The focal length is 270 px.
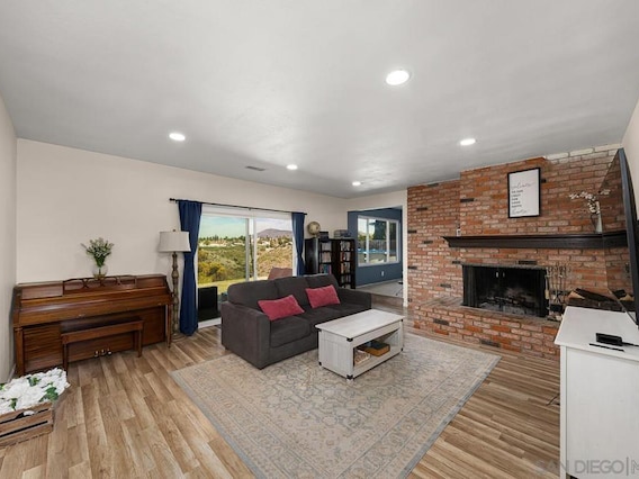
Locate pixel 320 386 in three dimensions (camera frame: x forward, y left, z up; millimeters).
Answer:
(2628, 1, -1409)

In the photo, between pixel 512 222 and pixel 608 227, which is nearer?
pixel 608 227

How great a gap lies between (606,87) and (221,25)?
2.73 meters

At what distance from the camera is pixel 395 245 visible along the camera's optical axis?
938 cm

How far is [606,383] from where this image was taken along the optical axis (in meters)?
1.46

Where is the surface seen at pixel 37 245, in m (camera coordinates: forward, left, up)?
(3.06, 3.28, -0.07)

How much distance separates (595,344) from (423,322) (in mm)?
2900

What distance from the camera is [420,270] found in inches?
217

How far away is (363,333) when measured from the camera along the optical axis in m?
2.85

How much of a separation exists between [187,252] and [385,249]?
21.1ft

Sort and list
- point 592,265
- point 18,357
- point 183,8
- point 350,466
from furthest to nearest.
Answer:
1. point 592,265
2. point 18,357
3. point 350,466
4. point 183,8

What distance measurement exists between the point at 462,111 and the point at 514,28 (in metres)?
0.97

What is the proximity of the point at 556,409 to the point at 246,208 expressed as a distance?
15.4 ft

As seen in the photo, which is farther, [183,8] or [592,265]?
[592,265]

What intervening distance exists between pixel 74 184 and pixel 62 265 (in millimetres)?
1005

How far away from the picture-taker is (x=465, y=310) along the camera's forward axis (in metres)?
4.00

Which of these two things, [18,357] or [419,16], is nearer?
[419,16]

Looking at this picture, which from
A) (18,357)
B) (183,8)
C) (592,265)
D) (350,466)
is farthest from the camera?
(592,265)

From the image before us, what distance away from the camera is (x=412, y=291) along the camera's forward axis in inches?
221

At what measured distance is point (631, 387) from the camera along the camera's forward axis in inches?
55.2

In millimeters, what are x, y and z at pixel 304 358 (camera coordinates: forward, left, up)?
(3241, 187, -1408)

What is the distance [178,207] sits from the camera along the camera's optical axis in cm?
416

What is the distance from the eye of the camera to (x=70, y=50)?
160 centimetres
